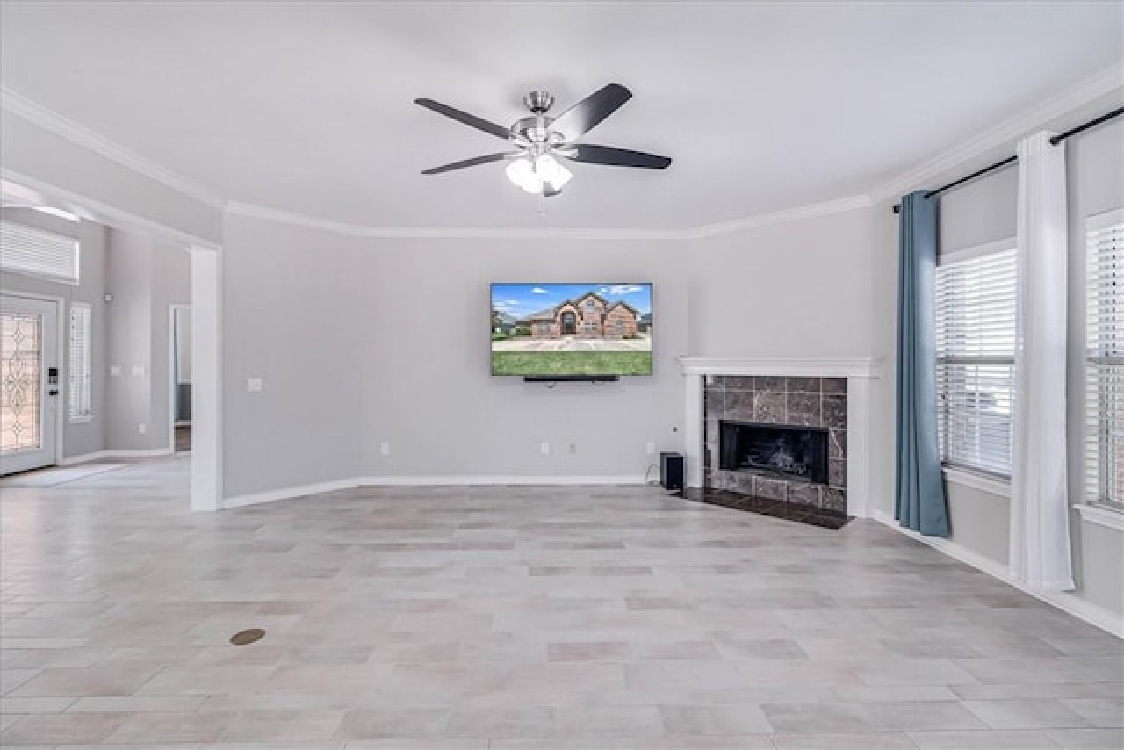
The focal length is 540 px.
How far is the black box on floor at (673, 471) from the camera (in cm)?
550.4
